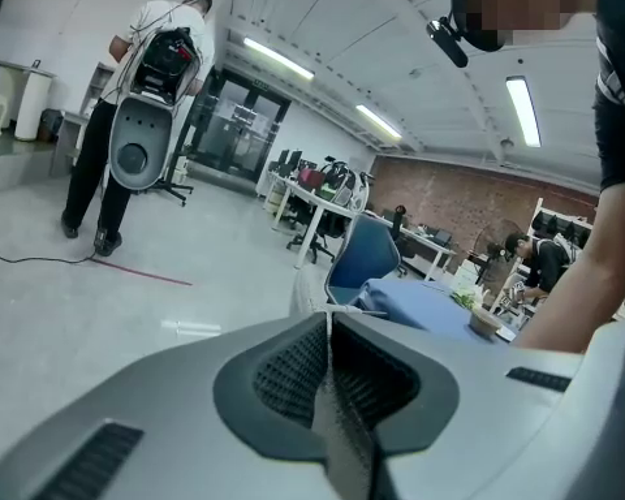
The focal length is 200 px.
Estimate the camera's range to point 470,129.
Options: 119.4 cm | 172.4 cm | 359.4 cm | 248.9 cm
248.9 cm
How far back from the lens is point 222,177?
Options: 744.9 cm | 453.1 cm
453.1 cm
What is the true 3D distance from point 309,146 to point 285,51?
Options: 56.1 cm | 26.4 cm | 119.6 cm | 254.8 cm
254.8 cm
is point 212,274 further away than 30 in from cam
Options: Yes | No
Yes
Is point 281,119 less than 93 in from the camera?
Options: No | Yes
No
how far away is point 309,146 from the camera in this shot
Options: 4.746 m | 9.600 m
4.746 m
